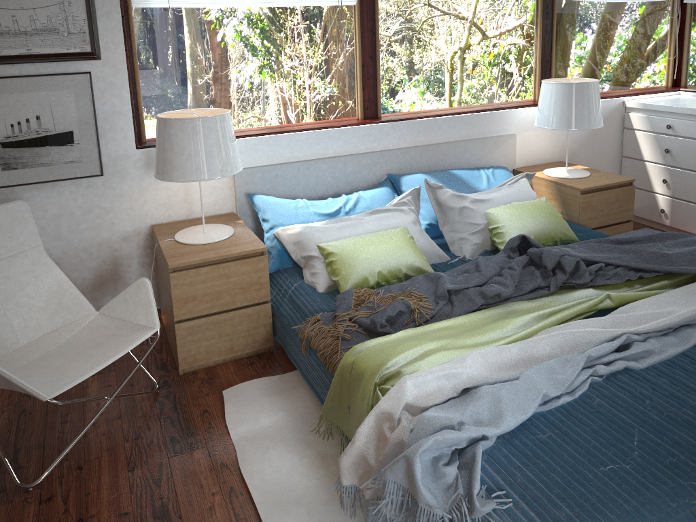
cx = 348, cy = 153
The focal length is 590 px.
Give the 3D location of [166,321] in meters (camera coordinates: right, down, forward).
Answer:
(-0.87, 0.81, 2.85)

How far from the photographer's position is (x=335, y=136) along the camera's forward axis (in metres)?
3.38

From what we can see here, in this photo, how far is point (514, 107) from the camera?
3.91 meters

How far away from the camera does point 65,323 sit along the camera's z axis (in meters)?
2.47

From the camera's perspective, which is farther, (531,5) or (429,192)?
(531,5)

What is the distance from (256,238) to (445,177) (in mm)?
1282

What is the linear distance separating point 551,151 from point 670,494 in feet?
9.27

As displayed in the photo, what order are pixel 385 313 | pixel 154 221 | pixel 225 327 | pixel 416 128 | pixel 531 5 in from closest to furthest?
pixel 385 313, pixel 225 327, pixel 154 221, pixel 416 128, pixel 531 5

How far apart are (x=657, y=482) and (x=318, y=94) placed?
247cm

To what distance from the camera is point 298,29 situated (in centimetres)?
333

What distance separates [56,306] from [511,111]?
112 inches

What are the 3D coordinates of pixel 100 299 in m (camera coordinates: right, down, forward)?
(-1.25, 0.74, 3.00)

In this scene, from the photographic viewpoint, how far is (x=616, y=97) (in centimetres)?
428

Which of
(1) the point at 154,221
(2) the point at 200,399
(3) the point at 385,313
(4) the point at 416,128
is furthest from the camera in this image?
(4) the point at 416,128

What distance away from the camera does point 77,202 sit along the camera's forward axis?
2.88m

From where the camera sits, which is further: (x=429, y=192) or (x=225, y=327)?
(x=429, y=192)

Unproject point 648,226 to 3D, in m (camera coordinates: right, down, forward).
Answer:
(2.15, 0.52, 4.24)

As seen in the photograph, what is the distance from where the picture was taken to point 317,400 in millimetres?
2341

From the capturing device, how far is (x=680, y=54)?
461 cm

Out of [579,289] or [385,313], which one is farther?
[579,289]

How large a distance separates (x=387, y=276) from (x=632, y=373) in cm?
104

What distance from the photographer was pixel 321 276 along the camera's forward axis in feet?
8.87

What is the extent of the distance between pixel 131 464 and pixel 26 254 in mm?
983
